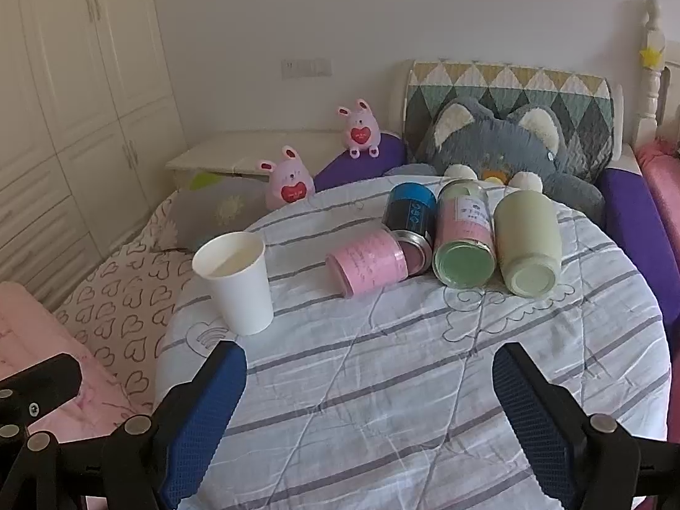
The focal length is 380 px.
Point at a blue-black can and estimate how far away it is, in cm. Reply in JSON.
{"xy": [410, 213], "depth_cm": 42.8}
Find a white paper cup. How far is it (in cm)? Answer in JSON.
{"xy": [231, 261], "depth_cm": 37.9}
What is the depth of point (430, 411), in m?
0.288
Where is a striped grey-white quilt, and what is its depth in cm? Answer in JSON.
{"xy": [369, 465], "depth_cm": 25.4}
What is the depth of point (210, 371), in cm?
9.7
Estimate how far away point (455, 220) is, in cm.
39.9
